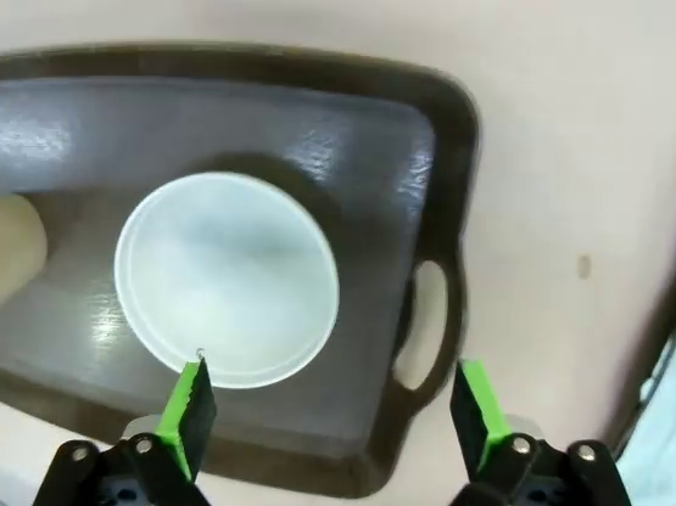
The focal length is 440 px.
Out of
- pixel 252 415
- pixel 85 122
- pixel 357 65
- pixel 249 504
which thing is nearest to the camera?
pixel 357 65

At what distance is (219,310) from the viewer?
25.2 centimetres

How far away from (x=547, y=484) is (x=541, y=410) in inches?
9.17

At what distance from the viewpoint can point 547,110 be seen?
22.7 centimetres

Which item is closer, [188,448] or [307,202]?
[188,448]

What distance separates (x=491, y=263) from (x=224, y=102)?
18.3 centimetres

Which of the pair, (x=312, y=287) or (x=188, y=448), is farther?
(x=312, y=287)

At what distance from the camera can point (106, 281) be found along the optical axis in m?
0.274

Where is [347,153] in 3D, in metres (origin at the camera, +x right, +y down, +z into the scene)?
(0.005, -0.055, 0.240)

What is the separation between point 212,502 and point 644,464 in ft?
1.276

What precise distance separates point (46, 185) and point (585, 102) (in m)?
0.349

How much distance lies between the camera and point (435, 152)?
0.772 feet

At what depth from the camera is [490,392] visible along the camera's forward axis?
0.385 feet

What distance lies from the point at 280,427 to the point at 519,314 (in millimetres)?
184

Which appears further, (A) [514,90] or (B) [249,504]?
(B) [249,504]

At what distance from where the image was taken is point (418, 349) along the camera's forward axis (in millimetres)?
277

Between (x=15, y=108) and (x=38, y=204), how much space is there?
7.2 cm

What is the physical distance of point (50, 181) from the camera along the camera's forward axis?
25.4 cm

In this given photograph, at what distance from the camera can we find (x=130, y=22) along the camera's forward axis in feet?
0.729

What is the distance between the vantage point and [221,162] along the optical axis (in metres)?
0.246

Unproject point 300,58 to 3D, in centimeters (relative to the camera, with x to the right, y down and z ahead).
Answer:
(-1.9, -10.2, 21.7)

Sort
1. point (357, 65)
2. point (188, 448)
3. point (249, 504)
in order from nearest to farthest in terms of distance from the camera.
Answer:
point (188, 448) < point (357, 65) < point (249, 504)

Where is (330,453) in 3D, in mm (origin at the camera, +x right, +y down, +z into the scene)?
(-5, 149, 307)
